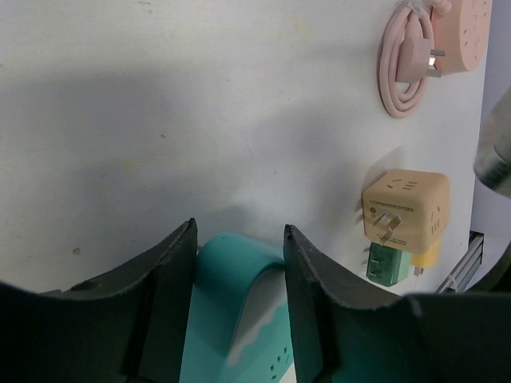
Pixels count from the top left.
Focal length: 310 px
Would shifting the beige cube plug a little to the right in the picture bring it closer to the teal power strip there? no
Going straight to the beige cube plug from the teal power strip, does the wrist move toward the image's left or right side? right
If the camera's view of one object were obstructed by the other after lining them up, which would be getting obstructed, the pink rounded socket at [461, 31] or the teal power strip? the pink rounded socket
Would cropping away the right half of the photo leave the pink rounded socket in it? no
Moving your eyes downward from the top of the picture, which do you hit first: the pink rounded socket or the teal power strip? the pink rounded socket
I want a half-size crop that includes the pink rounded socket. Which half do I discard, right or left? left
